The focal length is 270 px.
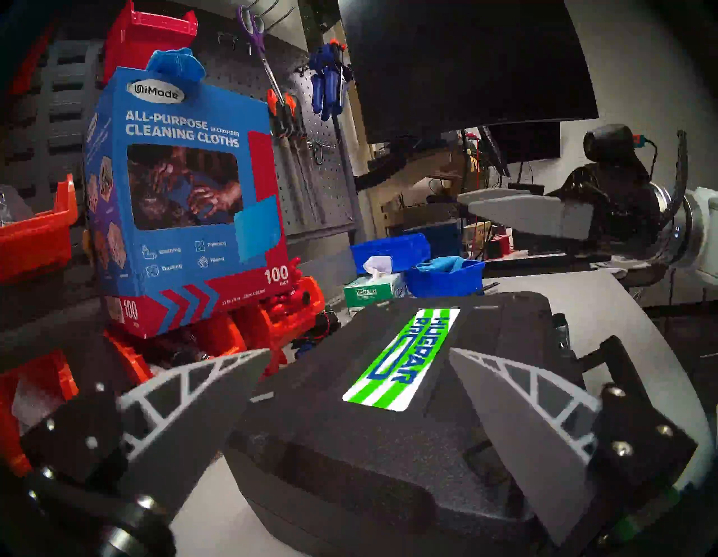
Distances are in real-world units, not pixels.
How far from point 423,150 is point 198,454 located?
1.01 meters

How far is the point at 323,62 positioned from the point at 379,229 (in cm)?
64.5

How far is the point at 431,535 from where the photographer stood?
0.09m

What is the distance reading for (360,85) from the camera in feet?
1.76

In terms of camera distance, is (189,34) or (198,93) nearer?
(198,93)

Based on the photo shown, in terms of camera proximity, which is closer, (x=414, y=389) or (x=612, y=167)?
(x=414, y=389)

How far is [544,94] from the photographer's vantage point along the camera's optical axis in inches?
21.44

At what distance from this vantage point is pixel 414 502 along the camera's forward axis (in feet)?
0.31

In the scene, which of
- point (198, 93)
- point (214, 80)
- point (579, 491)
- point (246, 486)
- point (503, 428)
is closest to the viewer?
point (579, 491)

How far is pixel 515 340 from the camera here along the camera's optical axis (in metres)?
0.18

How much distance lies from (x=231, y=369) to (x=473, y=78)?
2.355 feet

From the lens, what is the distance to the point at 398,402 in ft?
0.49

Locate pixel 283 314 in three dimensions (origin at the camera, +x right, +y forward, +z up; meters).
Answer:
(-0.093, 0.337, -0.044)

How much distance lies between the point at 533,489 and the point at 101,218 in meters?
0.35

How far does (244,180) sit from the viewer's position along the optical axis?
11.37 inches

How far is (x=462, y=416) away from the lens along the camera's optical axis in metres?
0.13

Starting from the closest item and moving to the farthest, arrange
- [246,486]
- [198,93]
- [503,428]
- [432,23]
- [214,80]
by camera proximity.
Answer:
[503,428]
[246,486]
[198,93]
[214,80]
[432,23]

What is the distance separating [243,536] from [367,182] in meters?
0.81

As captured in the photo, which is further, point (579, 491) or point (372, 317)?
point (372, 317)

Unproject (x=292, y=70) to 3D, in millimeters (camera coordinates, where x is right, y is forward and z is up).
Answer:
(-167, 627, 534)

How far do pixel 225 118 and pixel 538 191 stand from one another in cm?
33.5

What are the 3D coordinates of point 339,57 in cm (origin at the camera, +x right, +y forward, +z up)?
(-4.5, 58.4, 52.8)

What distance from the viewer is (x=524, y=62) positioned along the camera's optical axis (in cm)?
52.4
